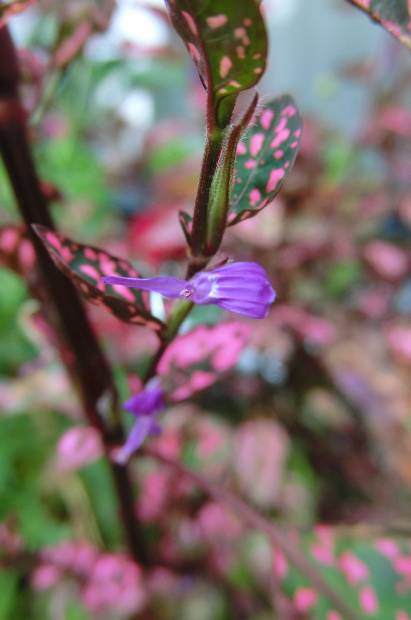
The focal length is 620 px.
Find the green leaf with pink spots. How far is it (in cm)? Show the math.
Pixel: (92, 275)
Edges: (34, 226), (160, 328)
Size in the image = √((160 - 34)² + (328 - 226)²) = 162 px
Actual size ≈ 1.5 cm
Depth = focal length · actual size / size in the image = 620 · 1.5 / 162 = 5.7 cm
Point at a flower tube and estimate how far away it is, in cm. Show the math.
Pixel: (215, 288)
Edges: (103, 281), (274, 292)
Size in the image = √((274 - 103)² + (292 - 281)²) = 171 px
Actual size ≈ 1.4 cm
Depth = focal length · actual size / size in the image = 620 · 1.4 / 171 = 5.1 cm
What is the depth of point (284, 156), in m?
0.056
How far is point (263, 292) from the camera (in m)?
0.048
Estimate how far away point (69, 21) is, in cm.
8.8
